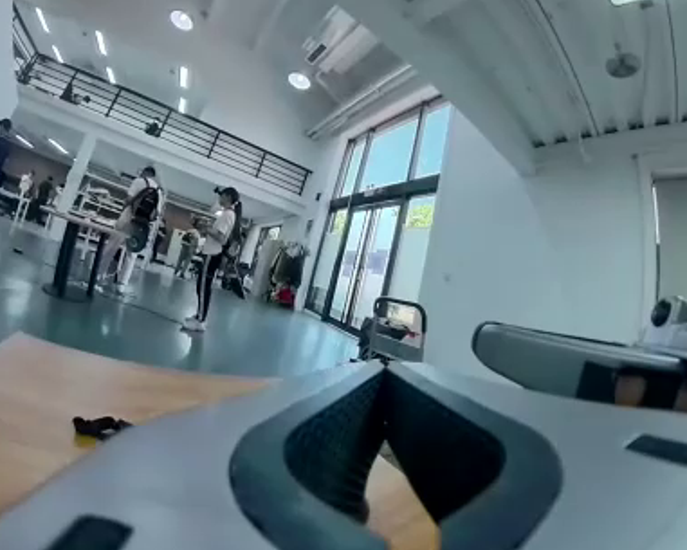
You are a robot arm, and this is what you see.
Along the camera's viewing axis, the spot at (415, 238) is 3.93 m out.
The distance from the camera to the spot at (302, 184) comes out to 6.59 m.
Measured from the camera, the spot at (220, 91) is 5.09 m away.
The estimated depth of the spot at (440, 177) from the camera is 3.32 m.
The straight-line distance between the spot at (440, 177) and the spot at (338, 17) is 3.29 m.
